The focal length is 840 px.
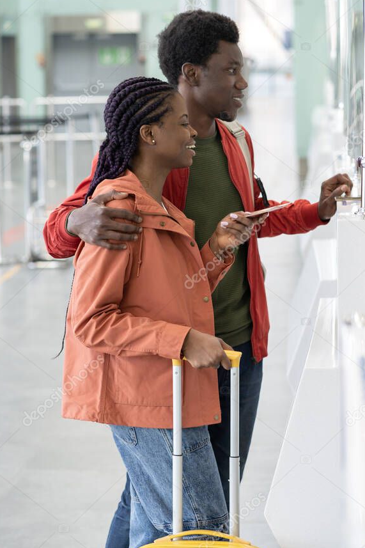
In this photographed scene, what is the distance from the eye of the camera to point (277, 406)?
4593 mm

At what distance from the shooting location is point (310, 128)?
47.8 feet

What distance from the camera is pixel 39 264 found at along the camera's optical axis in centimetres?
818

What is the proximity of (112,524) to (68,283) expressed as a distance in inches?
208

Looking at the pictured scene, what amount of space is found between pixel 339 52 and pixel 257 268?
3.25m

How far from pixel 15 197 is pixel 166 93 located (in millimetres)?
10868

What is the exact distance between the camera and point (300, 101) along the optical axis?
1455 cm

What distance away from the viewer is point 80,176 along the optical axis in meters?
14.1

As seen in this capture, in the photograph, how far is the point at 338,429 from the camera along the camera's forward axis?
266 centimetres

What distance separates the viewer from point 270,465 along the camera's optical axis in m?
3.85

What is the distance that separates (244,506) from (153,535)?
56.9 inches

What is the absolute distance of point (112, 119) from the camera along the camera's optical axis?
6.38 feet

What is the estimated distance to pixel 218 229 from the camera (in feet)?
6.98

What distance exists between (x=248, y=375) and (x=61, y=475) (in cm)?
166

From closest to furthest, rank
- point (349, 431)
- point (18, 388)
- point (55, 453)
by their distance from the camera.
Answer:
point (349, 431)
point (55, 453)
point (18, 388)

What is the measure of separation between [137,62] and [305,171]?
7.04 m

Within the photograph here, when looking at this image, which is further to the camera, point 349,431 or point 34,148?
point 34,148

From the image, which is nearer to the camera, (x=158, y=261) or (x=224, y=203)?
(x=158, y=261)

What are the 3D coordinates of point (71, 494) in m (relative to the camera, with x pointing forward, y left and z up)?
(3.58, 0.47, -0.94)

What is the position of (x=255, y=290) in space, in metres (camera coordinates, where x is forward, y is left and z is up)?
(2.40, -0.21, -0.05)

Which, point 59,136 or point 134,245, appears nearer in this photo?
point 134,245

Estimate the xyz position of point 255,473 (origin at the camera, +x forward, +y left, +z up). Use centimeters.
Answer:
(376, -33, -90)

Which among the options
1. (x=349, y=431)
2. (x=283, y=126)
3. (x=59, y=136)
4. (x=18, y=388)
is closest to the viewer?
(x=349, y=431)
